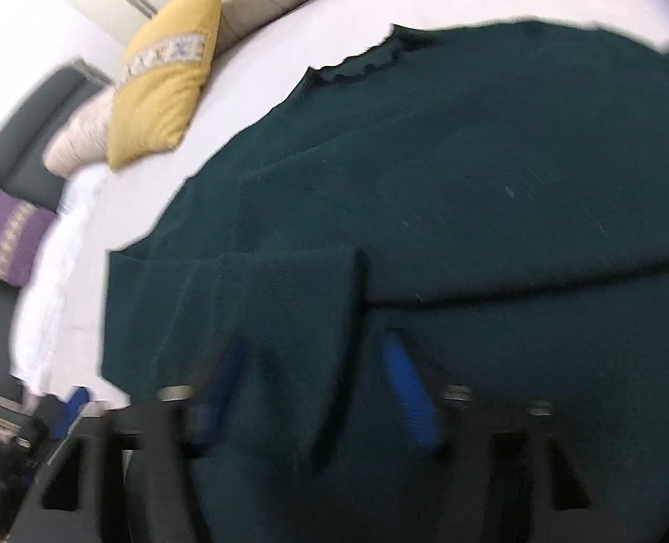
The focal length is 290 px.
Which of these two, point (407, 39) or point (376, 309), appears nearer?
point (376, 309)

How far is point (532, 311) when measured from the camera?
92mm

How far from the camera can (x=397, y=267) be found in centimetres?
12.5

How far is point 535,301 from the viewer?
0.304 ft

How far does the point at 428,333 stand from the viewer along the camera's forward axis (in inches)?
4.37

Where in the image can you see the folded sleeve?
[276, 297]

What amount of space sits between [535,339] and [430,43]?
0.22 m

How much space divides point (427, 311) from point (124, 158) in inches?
29.98

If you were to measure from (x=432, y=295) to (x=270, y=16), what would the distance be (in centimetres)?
73.4

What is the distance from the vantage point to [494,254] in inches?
4.09

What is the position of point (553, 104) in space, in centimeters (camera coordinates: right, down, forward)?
(11.9, -8.9, 10.6)

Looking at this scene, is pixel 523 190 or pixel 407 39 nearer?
pixel 523 190

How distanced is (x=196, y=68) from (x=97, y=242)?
42.5 cm

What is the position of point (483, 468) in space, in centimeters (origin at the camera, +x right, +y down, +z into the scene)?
(3.3, 4.3, 4.8)

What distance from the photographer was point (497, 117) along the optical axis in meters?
0.12

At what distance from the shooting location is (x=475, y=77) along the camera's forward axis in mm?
140

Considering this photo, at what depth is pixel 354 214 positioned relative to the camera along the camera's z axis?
149 mm
